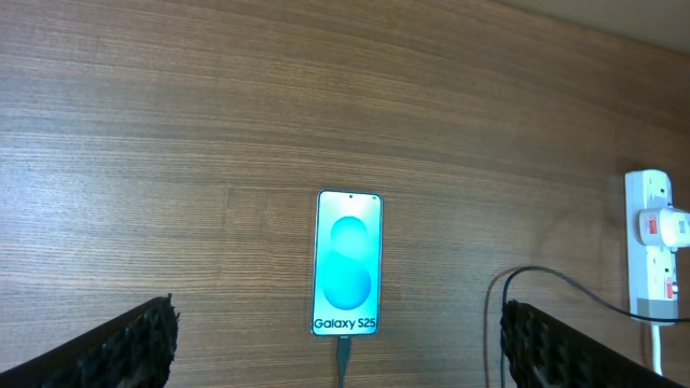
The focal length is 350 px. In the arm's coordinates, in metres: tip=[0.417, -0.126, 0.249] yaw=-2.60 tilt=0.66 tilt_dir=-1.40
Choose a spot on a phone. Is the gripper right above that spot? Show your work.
Phone: pixel (348, 238)
Where the gripper would land: (272, 267)
Error right in the picture ≈ 0.076 m
Error up in the picture ≈ 0.030 m
Picture right, in the arm's axes = (cos(yaw), sin(yaw)) = (cos(-2.60), sin(-2.60)) = (-0.857, -0.516)
Picture up, in the arm's axes = (-sin(yaw), cos(yaw)) = (0.516, -0.857)
Move = error right * picture right + error up * picture up = 0.076 * (-0.857, -0.516) + 0.030 * (0.516, -0.857) = (-0.050, -0.065) m
New position = tip + move = (0.417, -0.126) + (-0.050, -0.065) = (0.367, -0.191) m
Length of the move = sqrt((-0.050)^2 + (-0.065)^2) = 0.082 m
Lined up (within 0.02 m)? 0.082 >= 0.02, so no
